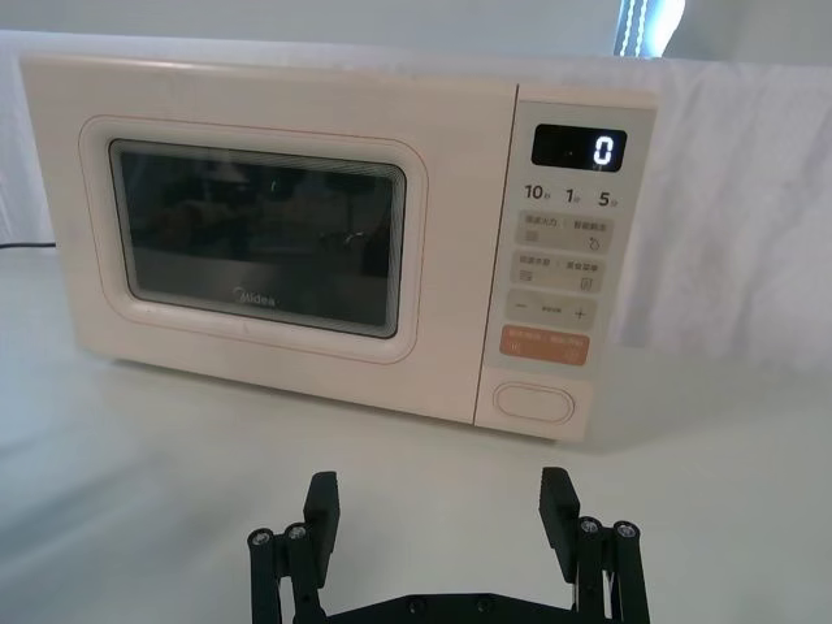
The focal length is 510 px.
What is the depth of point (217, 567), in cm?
27.3
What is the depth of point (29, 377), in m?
0.422
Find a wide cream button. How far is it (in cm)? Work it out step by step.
Location: (533, 402)
Opposite edges: (492, 397), (575, 408)
Size in pixels = sqrt((575 - 492)**2 + (408 - 397)**2) = 84 px
Actual size ~ 5.9 cm
Distance = focal length * actual size / size in pixels = 510 * 5.9 / 84 = 35.8 cm
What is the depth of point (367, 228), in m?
0.354
